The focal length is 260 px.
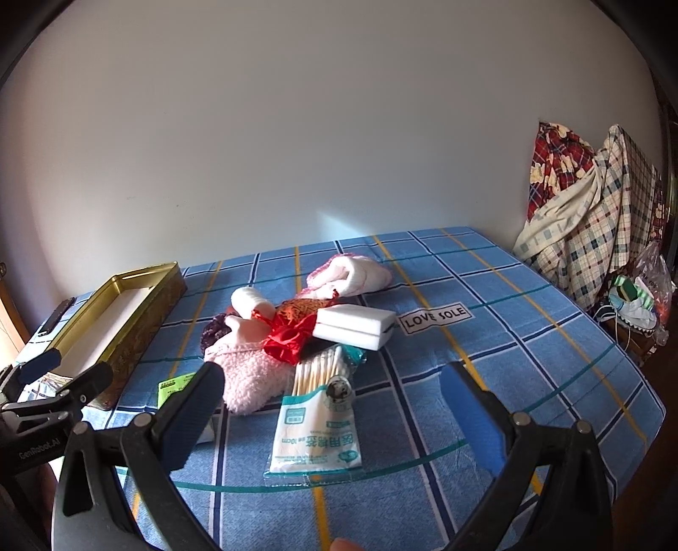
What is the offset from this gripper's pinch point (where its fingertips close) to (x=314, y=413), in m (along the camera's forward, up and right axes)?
(0.040, -0.051, -0.013)

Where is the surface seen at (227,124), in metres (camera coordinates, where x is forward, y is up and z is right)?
(0.371, 0.299, -0.188)

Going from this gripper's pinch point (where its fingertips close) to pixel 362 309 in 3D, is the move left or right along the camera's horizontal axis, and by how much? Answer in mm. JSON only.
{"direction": "right", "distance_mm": 27}

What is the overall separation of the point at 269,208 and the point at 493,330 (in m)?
0.42

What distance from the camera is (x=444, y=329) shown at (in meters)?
0.27

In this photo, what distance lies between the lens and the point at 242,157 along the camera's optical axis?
1.346 ft

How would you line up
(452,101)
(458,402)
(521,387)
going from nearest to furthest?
(458,402) → (521,387) → (452,101)

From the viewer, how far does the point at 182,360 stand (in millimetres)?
266

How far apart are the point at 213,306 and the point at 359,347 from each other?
25.0 cm

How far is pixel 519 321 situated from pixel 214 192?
0.54 metres

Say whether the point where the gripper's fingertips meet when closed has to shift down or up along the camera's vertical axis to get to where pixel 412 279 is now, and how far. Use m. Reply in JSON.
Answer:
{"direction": "up", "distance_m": 0.052}

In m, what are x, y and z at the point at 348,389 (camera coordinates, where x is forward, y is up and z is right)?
(0.190, -0.077, 0.013)

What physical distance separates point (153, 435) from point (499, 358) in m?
0.28

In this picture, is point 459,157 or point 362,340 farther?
point 459,157

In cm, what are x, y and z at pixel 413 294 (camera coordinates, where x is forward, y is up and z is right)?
(33.4, -0.6, 10.9)

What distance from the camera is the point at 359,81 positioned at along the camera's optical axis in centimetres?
36.1

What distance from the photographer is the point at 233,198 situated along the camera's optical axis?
447 millimetres

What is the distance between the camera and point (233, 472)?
15.4 cm

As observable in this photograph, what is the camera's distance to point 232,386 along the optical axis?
0.20 metres

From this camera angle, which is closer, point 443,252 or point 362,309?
point 362,309

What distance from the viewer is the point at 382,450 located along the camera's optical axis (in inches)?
6.51

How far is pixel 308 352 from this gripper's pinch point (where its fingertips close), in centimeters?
9.7

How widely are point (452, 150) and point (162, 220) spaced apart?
2.039 feet

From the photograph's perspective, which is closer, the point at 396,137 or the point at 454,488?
the point at 454,488

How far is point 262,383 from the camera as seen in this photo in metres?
0.20

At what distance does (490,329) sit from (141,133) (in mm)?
663

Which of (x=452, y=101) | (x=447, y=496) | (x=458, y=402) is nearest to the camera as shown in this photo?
(x=458, y=402)
